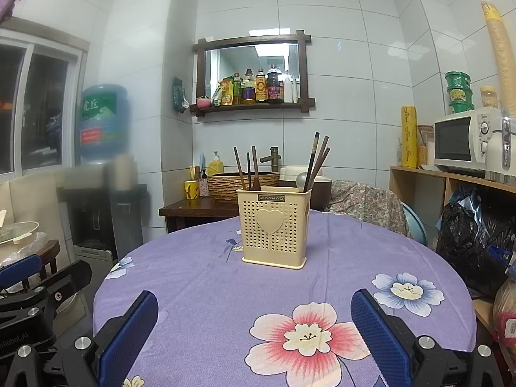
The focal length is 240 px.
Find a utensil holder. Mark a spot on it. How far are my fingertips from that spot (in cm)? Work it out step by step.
Where the fingertips would meet: at (256, 289), depth ≈ 12.9 cm
Utensil holder: at (274, 215), depth ≈ 46.2 cm
Forward = object depth - fingertip depth = 46.2 - 12.9 = 33.3 cm
Right of the fingertips ≈ 3.7 cm
Down from the fingertips ≈ -5.1 cm
Distance = √(forward² + right² + down²) = √(33.3² + 3.7² + (-5.1)²) = 33.9 cm
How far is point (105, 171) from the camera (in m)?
0.917
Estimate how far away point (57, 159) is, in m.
0.958
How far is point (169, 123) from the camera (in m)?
1.178
